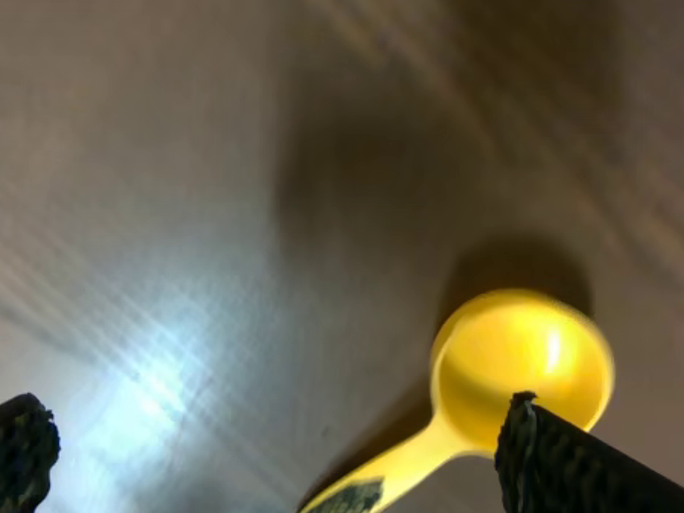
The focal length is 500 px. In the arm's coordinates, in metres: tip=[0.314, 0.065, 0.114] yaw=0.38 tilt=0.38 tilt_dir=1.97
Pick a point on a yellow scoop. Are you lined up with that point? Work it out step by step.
Yellow scoop: pixel (517, 343)
Where the gripper would land: (281, 313)
Gap right in the image ≈ 0.101 m
Gap up in the image ≈ -0.010 m
Image right, in the arm's axes = (cos(yaw), sin(yaw)) = (cos(0.38), sin(0.38)) = (0.929, 0.371)
Image up, in the arm's axes = (-sin(yaw), cos(yaw)) = (-0.371, 0.929)
Move = gap right × image right + gap up × image up = 0.101 × (0.929, 0.371) + (-0.010) × (-0.371, 0.929) = (0.098, 0.028) m
Goal = tip + move = (0.314, 0.065) + (0.098, 0.028) = (0.412, 0.093) m
Distance to move = √(0.098² + 0.028²) = 0.102 m
Lined up (within 0.02 m)? 0.102 ≥ 0.02, so no
